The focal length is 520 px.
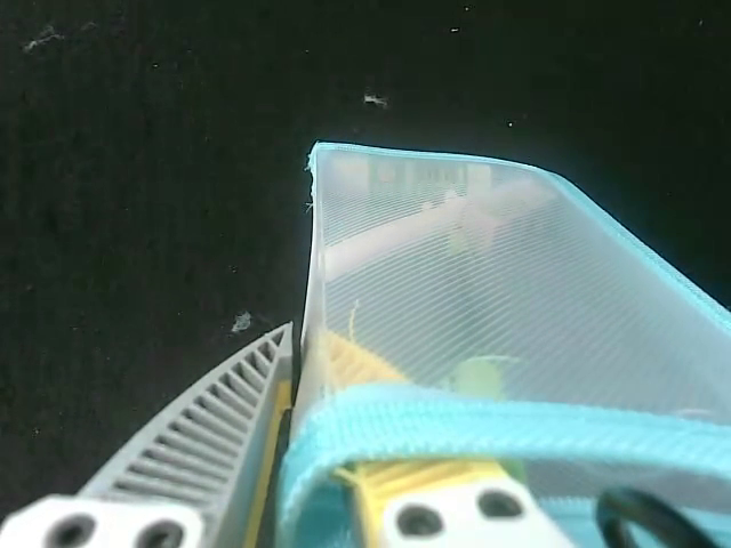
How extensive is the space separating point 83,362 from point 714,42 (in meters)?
0.38

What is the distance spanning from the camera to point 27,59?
29.5 centimetres

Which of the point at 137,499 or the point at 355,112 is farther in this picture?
the point at 355,112

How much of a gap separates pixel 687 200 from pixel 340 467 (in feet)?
0.89

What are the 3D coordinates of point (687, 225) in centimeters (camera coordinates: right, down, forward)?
(17.5, -2.2, 27.3)

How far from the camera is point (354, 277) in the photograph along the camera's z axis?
241mm

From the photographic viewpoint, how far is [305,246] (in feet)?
0.90

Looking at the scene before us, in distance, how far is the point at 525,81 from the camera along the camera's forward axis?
286 millimetres

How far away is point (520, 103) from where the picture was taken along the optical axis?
284mm

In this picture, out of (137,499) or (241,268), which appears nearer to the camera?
(137,499)

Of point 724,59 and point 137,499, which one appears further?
point 724,59

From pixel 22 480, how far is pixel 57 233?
0.13 meters

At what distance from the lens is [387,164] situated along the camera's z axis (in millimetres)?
275

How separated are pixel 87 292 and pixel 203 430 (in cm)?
21.5

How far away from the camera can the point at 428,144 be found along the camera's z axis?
282mm

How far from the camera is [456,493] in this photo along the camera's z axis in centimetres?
7.2

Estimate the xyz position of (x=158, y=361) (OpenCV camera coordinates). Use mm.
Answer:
(-101, 48, 269)

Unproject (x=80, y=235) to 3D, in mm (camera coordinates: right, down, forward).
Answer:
(-146, -17, 280)

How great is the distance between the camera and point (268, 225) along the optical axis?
0.911ft

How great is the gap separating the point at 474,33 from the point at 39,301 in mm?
276

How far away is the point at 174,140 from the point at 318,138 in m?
0.08
